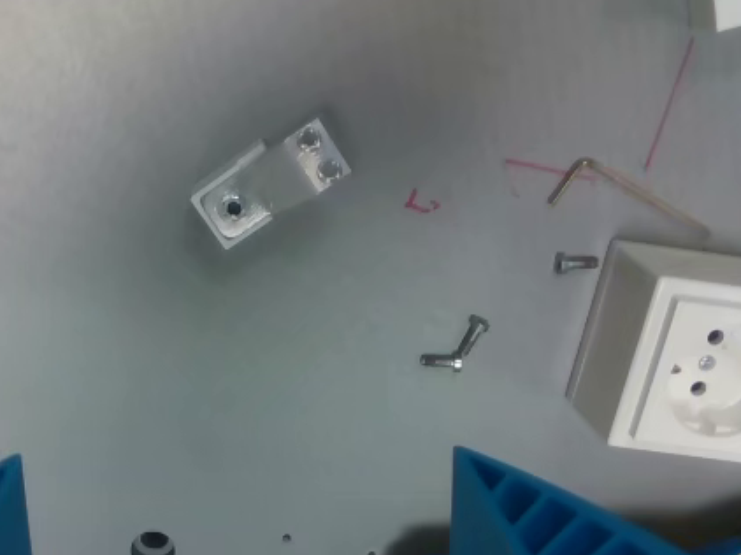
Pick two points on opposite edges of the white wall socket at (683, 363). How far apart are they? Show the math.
Real size: about 7.2 cm
Opposite edges: (672, 451), (698, 251)
Apparent size = sqrt((698 - 672)^2 + (451 - 251)^2) = 202 px
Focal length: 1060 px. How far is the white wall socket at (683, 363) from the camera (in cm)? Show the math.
Depth = focal length * real size / apparent size = 1060 * 7.2 / 202 = 37.8 cm
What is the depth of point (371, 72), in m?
0.367
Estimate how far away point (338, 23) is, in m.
0.360
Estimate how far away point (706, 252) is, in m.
0.395
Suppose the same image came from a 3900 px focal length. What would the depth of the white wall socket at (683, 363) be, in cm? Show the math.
Depth = focal length * real size / apparent size = 3900 * 7.2 / 202 = 139.0 cm
